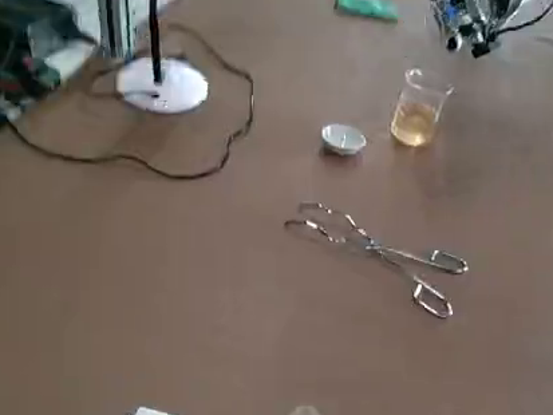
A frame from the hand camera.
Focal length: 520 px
From this vantage point, how far off is pixel [8, 111]? No need to be exact. Don't use digits. Seventy-five centimetres.
how far between pixel [255, 248] and pixel [172, 107]
No need to be exact. Don't use digits. Thirty centimetres.
Distance of pixel [239, 118] from the lens? No need to be exact. Don't use digits. Eighty-three centimetres.
What's the depth of pixel [255, 248] in this frame? No need to be exact. Don't use digits. Sixty-two centimetres.
Please report the distance between the lens and pixel [359, 63]. No need to be exact. Don't use digits. One hundred four centimetres.
What's the additional depth of pixel [172, 107] compared with pixel [521, 269]? No need to be exact. Don't use digits. Sixteen centimetres.
Tell me how far into the scene pixel [139, 327] sits, measured from the camera. No need to be exact. Don't use digits. Fifty-two centimetres.
How long would a straight line from pixel [8, 111] to pixel [521, 269] be? No need to be exact. Don't use digits. Seventy-two centimetres.
